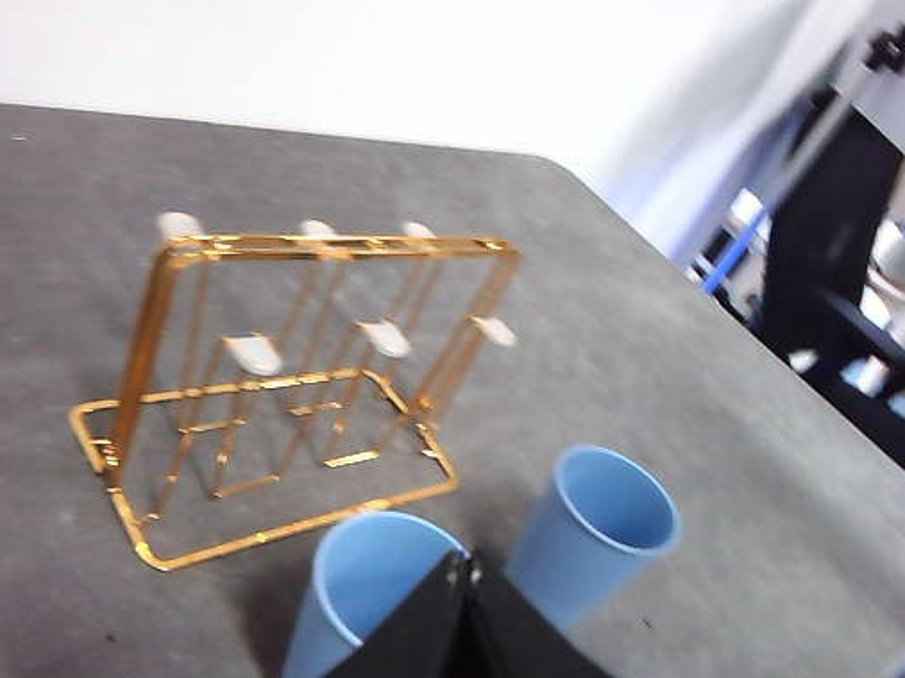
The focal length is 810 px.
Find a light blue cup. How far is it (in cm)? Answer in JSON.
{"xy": [632, 528], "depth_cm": 49.5}
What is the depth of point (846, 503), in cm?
81.1
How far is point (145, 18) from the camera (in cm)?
72.2
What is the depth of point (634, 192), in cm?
142.7
